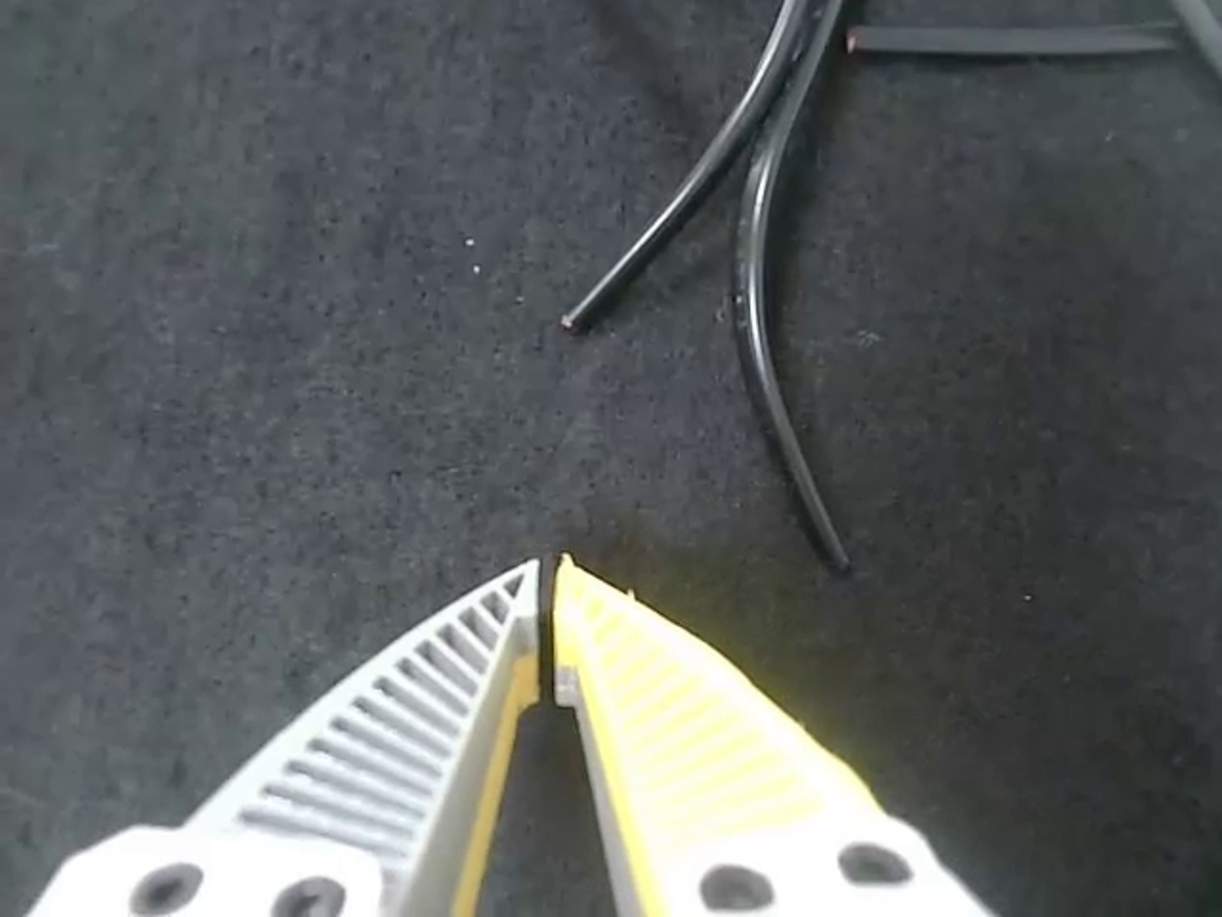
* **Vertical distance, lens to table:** 13.6 cm
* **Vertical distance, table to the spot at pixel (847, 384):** 0.0 cm
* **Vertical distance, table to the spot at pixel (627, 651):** 2.9 cm
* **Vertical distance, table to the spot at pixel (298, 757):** 4.6 cm
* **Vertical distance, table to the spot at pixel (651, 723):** 4.0 cm
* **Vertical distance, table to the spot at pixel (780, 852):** 6.1 cm
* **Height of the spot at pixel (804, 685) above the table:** 0.0 cm
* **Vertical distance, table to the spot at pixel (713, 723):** 4.2 cm
